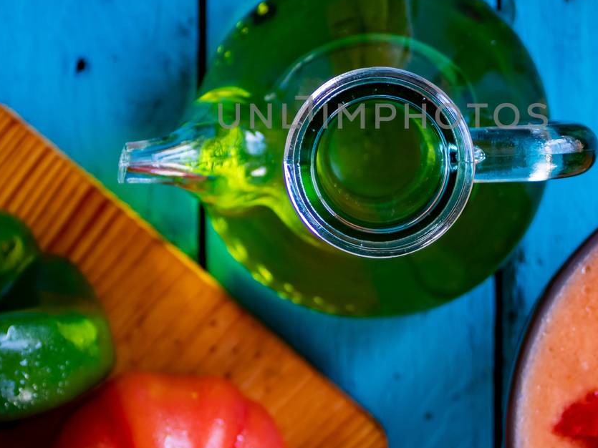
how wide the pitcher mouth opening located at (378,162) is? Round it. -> 6 cm.
